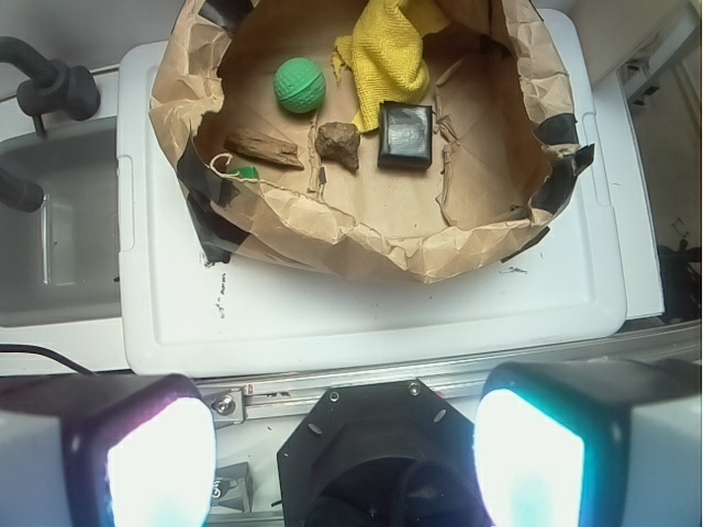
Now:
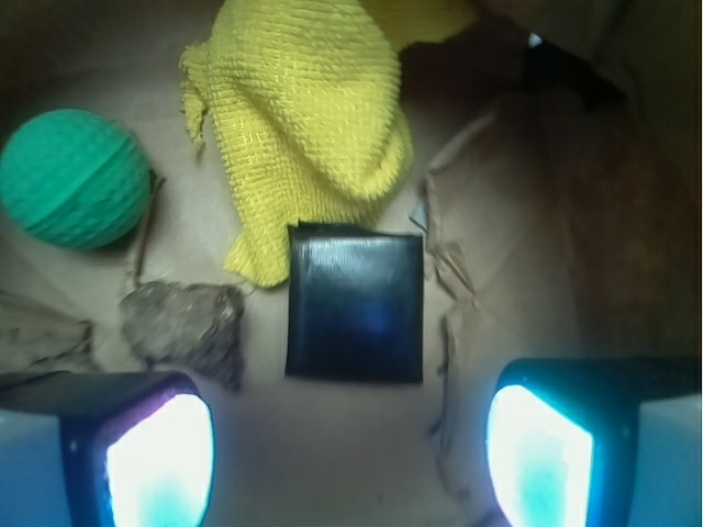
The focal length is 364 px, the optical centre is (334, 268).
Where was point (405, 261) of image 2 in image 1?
[425, 115]
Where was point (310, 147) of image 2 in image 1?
[390, 70]
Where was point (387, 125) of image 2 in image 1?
[417, 63]
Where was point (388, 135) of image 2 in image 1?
[418, 67]
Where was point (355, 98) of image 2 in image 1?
[406, 52]
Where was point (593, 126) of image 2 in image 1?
[507, 64]
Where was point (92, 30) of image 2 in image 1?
[298, 28]
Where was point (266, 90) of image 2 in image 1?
[376, 50]
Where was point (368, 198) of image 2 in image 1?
[410, 89]
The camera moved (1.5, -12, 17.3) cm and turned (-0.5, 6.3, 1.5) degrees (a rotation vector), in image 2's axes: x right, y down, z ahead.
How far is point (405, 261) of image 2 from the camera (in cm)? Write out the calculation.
Match in image 1: (425, 115)
Lens distortion: small
Corrected for the turn = (425, 115) rotated by (0.5, -6.3, -1.5) degrees = (380, 113)
Parallax in y = 113 − 261 = -148 px
Pixels from centre = 113 − 268 = -155 px
Depth = (focal length × move down − pixels from centre × move ahead) ÷ parallax = (364 × (-12) − (-155) × 17.3) ÷ (-148) = (-4368 − (-2681.5)) ÷ (-148) = -1686.5 ÷ (-148) = 11.4 cm
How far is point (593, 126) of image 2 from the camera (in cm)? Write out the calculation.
Match in image 1: (507, 64)
Lens distortion: too large to triangulate
Depth ≈ 11.5 cm
